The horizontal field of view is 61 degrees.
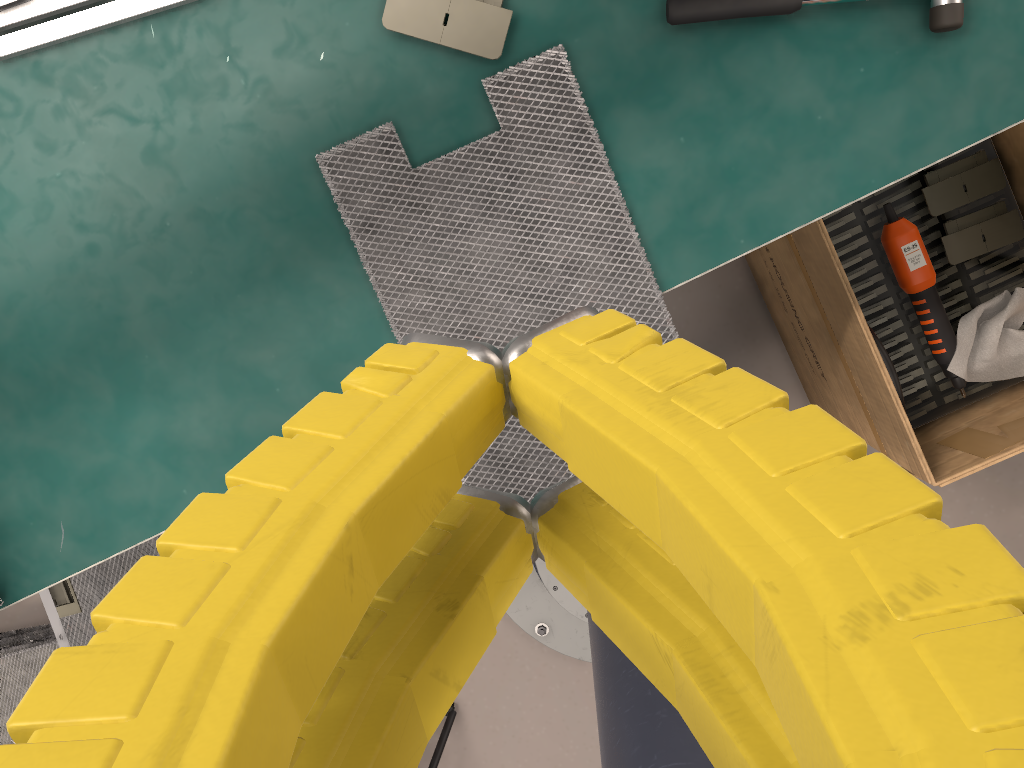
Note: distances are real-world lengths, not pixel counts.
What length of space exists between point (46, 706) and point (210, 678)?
0.01 metres

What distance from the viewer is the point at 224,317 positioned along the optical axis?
786mm

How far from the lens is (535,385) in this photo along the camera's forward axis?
123 mm

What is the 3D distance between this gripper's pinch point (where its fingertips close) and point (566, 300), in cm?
62.5

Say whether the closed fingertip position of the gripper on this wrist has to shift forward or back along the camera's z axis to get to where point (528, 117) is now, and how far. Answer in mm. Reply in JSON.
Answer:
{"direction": "forward", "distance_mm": 594}

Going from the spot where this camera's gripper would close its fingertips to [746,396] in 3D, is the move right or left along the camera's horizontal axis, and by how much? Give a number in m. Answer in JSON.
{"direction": "right", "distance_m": 0.028}

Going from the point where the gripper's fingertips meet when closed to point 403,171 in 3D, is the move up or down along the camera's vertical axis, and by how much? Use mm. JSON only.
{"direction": "up", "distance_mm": 195}

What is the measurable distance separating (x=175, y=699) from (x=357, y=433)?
0.141 ft

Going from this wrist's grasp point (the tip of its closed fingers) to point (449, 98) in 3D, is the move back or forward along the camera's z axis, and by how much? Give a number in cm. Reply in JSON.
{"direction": "forward", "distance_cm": 59.9}

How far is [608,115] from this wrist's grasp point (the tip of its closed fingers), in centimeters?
64.8

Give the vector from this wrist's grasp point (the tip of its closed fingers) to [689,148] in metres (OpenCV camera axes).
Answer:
(0.151, -0.213, 0.597)

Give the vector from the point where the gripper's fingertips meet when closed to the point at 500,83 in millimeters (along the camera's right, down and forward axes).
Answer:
(-11, -267, 591)

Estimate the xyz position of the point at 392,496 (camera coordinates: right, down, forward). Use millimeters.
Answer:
(-15, 14, 109)

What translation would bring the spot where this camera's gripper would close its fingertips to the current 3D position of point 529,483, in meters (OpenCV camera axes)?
(0.015, 0.081, 0.646)

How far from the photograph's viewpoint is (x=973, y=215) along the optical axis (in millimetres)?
1177

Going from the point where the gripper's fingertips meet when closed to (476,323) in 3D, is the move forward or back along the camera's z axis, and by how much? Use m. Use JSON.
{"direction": "forward", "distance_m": 0.624}

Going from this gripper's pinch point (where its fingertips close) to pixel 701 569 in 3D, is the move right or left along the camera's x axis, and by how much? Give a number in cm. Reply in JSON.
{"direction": "right", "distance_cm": 1.9}

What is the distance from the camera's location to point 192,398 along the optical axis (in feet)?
2.62

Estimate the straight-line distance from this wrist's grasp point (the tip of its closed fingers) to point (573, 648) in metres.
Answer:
1.54

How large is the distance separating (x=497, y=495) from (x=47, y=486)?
2.645 feet
